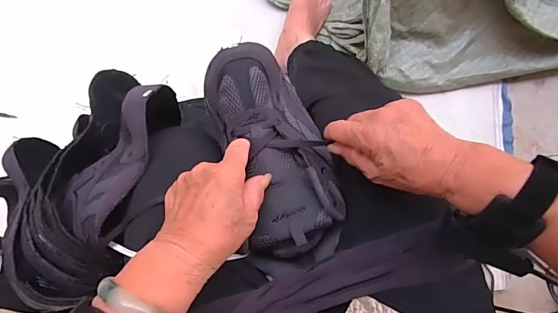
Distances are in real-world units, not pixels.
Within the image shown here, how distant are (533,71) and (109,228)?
31.16 inches

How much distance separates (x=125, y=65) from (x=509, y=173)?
0.773m

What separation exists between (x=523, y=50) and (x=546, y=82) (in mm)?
98

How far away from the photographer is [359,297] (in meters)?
0.367

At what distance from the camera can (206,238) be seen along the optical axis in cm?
28.4

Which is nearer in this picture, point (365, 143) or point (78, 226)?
point (365, 143)

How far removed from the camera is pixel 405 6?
719 millimetres

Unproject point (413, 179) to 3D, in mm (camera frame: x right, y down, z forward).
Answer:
(108, 19, 316)

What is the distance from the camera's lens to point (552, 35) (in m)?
0.694

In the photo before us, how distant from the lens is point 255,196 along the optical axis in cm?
33.5

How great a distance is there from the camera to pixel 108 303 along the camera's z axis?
255mm

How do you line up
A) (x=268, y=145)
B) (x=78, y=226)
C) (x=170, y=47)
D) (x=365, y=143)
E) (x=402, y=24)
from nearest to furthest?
(x=365, y=143), (x=268, y=145), (x=78, y=226), (x=402, y=24), (x=170, y=47)

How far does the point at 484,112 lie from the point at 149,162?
0.683 metres

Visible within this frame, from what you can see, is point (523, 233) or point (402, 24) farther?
point (402, 24)

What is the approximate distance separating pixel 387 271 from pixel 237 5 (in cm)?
64.4

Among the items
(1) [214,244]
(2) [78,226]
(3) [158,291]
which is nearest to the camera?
(3) [158,291]

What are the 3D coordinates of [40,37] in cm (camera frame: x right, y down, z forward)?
(-49.6, -24.7, 79.1)

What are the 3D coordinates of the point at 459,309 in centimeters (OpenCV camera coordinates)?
(16.6, 14.1, 36.1)

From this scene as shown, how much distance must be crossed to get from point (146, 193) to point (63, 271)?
17.5 cm

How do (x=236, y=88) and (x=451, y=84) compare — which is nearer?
(x=236, y=88)

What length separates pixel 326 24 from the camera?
795 mm

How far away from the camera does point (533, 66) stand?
749 mm

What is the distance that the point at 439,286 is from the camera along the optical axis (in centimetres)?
36.1
